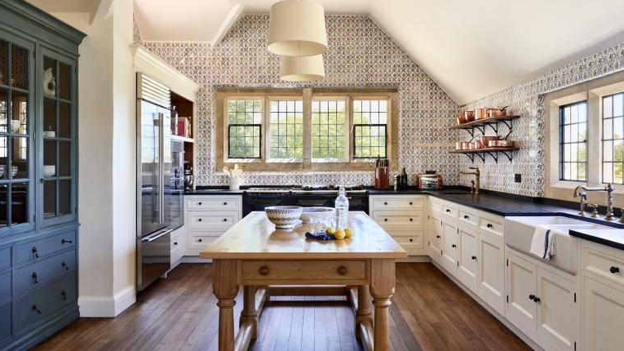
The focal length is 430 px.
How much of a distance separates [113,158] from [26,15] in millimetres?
1251

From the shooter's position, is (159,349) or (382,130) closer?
(159,349)

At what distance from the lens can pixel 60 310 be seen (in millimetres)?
3537

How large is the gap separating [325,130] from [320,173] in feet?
2.30

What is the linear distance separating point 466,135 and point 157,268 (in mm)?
4571

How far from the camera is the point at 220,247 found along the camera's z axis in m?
2.30

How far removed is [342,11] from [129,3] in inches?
129

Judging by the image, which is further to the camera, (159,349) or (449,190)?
(449,190)

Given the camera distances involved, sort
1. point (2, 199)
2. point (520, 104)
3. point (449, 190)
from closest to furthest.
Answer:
point (2, 199), point (520, 104), point (449, 190)

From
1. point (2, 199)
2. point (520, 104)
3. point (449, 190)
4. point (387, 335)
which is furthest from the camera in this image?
point (449, 190)

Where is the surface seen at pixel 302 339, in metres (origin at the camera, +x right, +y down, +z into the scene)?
(-0.07, 1.26, 3.28)

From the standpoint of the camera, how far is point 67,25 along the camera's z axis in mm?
3518

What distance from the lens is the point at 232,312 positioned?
2.37 meters

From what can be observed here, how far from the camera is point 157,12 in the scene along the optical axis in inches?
219

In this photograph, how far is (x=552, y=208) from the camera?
383 cm

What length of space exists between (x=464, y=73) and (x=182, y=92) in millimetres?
3737

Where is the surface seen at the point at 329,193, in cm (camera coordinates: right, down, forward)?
(23, 24, 586)

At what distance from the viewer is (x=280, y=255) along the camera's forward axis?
2.18 meters

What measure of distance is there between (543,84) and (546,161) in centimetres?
76

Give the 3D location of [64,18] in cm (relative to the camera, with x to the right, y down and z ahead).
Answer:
(-216, -137, 380)

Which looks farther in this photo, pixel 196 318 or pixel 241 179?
pixel 241 179

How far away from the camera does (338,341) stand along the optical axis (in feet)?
10.6

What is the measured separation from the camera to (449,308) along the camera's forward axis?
4.02 meters
